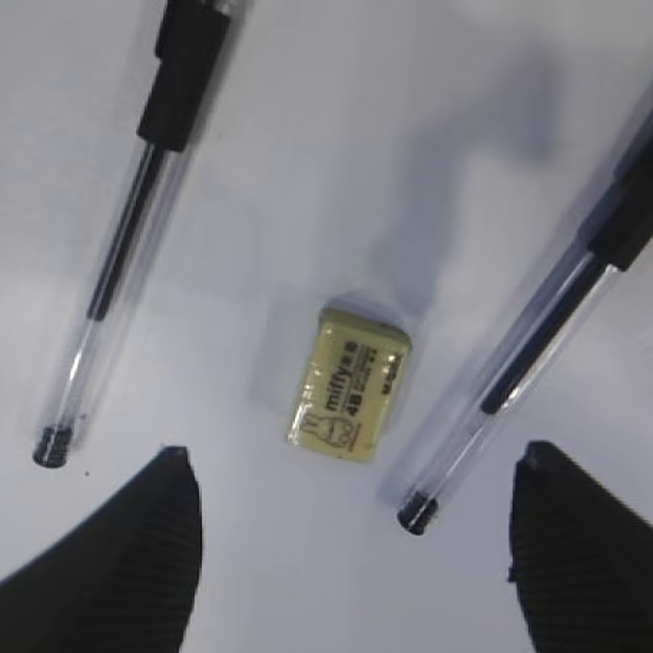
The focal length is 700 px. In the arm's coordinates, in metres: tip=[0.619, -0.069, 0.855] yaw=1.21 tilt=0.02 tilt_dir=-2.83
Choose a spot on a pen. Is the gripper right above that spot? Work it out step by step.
Pen: pixel (652, 186)
Where the gripper would land: (353, 354)
Gap right in the picture ≈ 0.065 m
Gap up in the picture ≈ 0.037 m
Picture right, in the arm's axes = (cos(yaw), sin(yaw)) = (cos(1.21), sin(1.21)) = (0.353, 0.936)
Picture up, in the arm's axes = (-sin(yaw), cos(yaw)) = (-0.936, 0.353)
Move = gap right · picture right + gap up · picture up = 0.065 · (0.353, 0.936) + 0.037 · (-0.936, 0.353) = (-0.012, 0.074) m
New position = tip + move = (0.619, -0.069) + (-0.012, 0.074) = (0.607, 0.005) m
Length of the move = √((-0.012)² + 0.074²) = 0.075 m
Lined up (within 0.02 m)? 0.075 ≥ 0.02, so no
